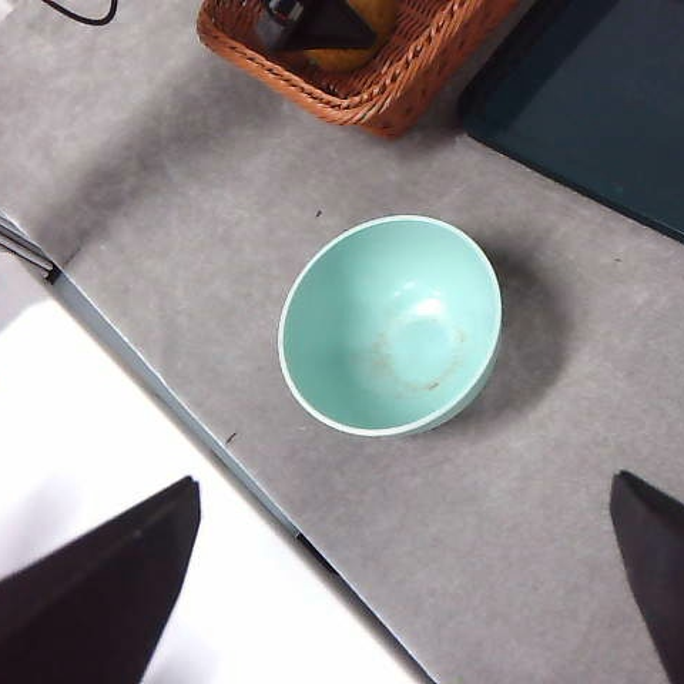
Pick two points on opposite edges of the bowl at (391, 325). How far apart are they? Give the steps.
Actual span ≈ 11.8 cm
Edge pixels: (278, 326), (502, 326)
Span in the image = 502 - 278 = 224 px
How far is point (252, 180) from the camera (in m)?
0.467
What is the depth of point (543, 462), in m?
0.329
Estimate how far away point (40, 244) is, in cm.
51.7
